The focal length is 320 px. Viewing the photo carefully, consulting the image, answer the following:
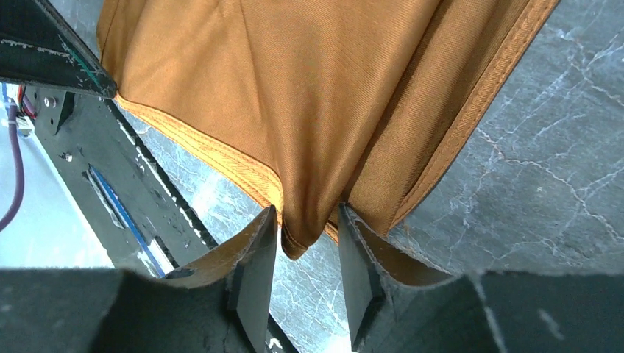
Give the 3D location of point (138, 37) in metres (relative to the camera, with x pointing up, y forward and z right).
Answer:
(0.097, 0.218, -0.118)

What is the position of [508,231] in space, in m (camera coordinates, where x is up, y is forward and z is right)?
(-0.021, 0.125, 0.079)

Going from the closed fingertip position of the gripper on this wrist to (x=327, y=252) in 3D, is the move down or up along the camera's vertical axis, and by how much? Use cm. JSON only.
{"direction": "down", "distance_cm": 2.4}

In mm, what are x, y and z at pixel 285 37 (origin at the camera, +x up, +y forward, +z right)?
(69, 157, -12)

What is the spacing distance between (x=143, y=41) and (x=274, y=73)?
120 millimetres

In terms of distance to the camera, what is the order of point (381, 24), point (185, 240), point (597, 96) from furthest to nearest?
point (185, 240)
point (381, 24)
point (597, 96)

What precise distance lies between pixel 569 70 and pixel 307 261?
0.468 feet

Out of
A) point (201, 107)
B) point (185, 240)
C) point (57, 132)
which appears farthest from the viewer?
point (57, 132)

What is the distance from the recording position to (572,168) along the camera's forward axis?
4.42 inches

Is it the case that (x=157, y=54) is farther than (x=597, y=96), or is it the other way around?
(x=157, y=54)

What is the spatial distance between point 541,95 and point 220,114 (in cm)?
16.1

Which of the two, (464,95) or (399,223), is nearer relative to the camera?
(464,95)

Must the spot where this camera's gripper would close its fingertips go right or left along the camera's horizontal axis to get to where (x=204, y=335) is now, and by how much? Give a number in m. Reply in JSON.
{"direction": "left", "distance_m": 0.018}

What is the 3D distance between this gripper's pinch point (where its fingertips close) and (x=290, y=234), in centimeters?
1.7

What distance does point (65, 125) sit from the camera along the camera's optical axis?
30.6 cm

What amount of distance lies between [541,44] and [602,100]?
0.089 ft

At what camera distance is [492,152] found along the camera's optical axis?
0.125 meters

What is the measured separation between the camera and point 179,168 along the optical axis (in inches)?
8.99

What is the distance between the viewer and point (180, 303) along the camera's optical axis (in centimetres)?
4.6

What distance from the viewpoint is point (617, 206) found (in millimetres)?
107

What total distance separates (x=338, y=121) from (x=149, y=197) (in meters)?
0.181

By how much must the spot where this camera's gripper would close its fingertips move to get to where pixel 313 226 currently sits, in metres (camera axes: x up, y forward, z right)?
(-0.007, 0.009, 0.003)

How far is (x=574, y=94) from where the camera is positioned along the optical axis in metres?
0.109

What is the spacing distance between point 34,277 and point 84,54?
23.4 centimetres

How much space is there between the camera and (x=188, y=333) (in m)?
0.051

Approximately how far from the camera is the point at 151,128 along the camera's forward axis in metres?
0.239
